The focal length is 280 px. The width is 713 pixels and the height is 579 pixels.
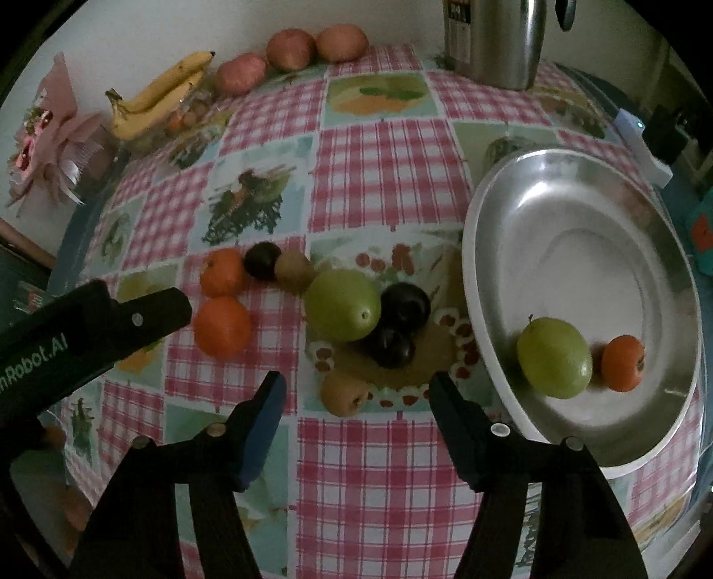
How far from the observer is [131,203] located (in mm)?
271

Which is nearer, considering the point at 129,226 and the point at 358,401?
the point at 358,401

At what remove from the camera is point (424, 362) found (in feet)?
0.50

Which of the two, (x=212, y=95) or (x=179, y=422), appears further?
(x=212, y=95)

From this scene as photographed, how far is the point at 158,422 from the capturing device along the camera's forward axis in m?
0.17

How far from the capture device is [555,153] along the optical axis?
141 mm

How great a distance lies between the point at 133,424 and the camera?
0.17 metres

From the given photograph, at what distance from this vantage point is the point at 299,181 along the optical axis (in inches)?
8.19

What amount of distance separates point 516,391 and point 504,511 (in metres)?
0.10

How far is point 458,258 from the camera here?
165 millimetres

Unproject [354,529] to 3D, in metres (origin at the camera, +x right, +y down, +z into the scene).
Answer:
(-0.001, 0.133, 0.123)

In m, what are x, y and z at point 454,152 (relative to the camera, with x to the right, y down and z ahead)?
(0.082, -0.127, 0.190)

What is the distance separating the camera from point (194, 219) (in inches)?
8.81

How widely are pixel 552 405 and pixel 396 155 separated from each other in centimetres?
21.5

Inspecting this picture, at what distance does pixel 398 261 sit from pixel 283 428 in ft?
0.42

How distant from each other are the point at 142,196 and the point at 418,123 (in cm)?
35.6

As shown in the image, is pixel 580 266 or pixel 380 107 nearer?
pixel 580 266

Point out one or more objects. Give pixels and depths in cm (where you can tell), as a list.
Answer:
- pink wrapped bouquet [48, 142]
- steel plate [632, 249]
- green apple [555, 363]: 10.6 cm
- steel kettle [495, 40]
- dark plum [262, 259]: 17.0 cm
- small orange fruit [623, 363]
